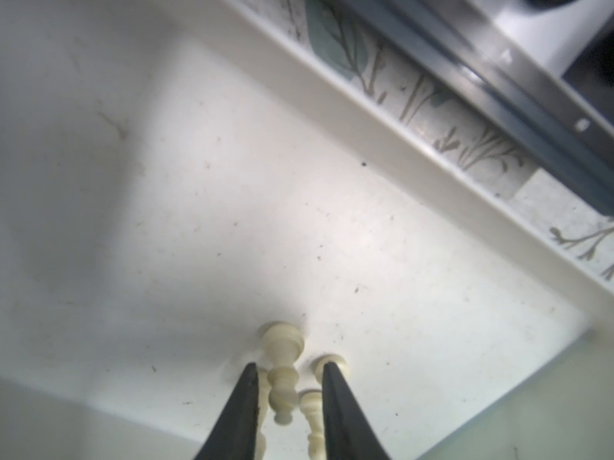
Between pixel (x=349, y=52) and pixel (x=488, y=347), the greater distance from the camera belongs to pixel (x=488, y=347).
In camera coordinates, pixel (x=208, y=183) has a depth of 8.4 centimetres.
From pixel (x=329, y=201) to pixel (x=316, y=433) it is 9.9 centimetres.
Taking depth into account, pixel (x=349, y=52) and pixel (x=208, y=183) are 5.6 centimetres apart.
When pixel (x=329, y=201) and pixel (x=316, y=433) are compared by distance to the camera, the closer is pixel (x=329, y=201).
Comparing pixel (x=584, y=292) and pixel (x=146, y=193), the smaller distance from the camera belongs to pixel (x=146, y=193).
